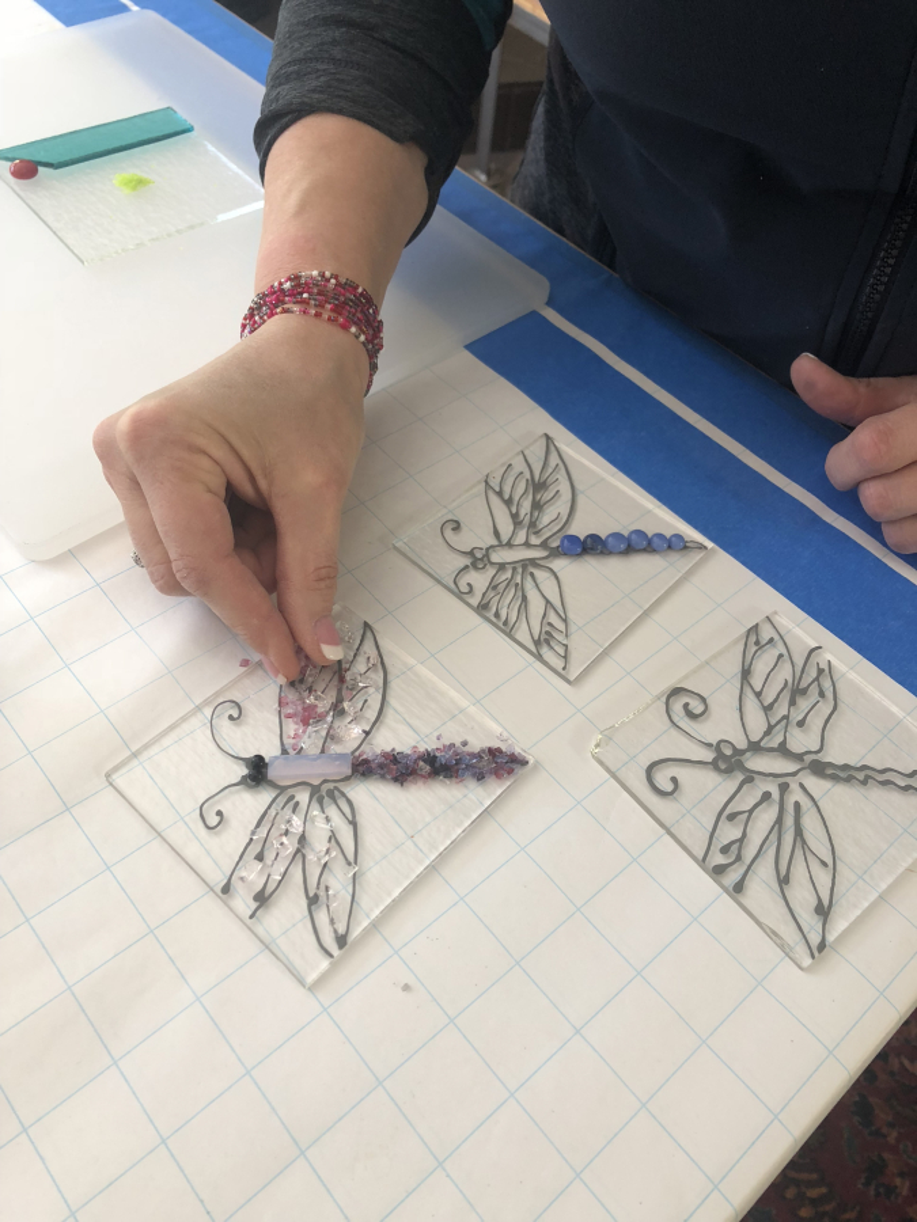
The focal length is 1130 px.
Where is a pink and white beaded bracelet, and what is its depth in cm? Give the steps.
Position in the image: (324, 306)
Opposite edges: (257, 293), (381, 325)
Size in pixels = √((381 - 257)² + (325 - 293)²) = 128 px
Physical size ≈ 5.6 cm
Distance from the camera = focal length · physical size / size in pixels = 1130 · 5.6 / 128 = 49.4 cm
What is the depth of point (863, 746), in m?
0.46
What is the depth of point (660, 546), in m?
0.52
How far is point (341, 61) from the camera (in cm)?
53.2
